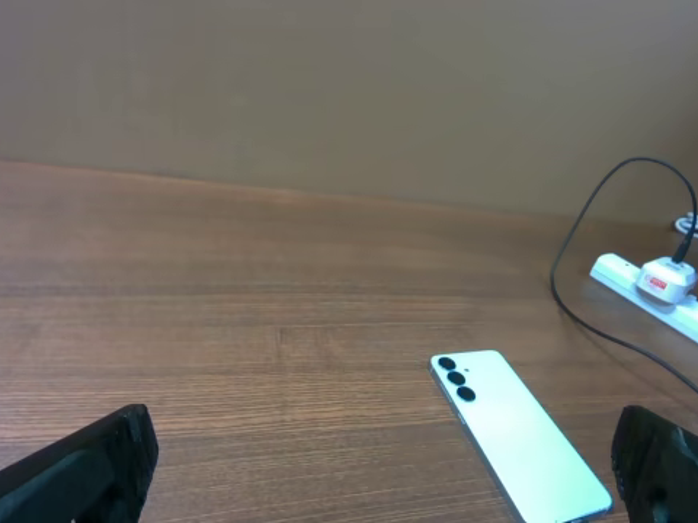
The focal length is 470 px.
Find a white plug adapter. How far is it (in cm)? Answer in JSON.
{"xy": [668, 278], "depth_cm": 51.6}
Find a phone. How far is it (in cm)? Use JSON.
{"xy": [547, 481], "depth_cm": 30.0}
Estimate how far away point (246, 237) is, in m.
0.49
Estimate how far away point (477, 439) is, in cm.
31.6
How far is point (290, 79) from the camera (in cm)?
54.9
